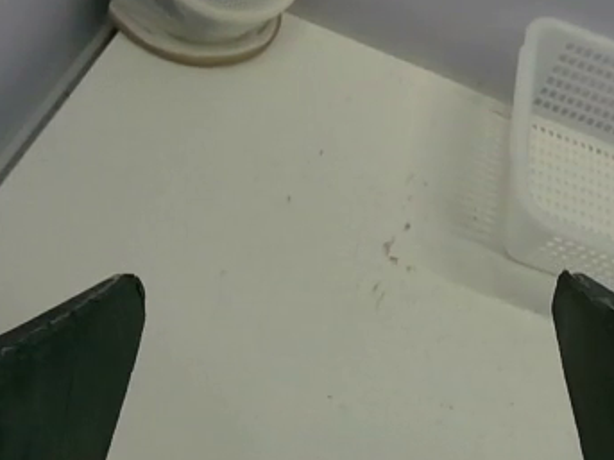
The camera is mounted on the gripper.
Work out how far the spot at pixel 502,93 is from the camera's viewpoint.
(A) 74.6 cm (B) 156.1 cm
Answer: A
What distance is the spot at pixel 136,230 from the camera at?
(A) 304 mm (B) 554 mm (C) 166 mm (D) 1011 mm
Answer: B
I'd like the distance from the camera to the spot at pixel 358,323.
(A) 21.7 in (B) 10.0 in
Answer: A
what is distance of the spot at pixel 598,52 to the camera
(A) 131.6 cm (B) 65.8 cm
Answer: B
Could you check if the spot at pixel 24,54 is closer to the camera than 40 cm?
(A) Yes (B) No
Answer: B
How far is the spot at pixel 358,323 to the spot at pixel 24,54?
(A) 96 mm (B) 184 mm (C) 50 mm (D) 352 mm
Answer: D
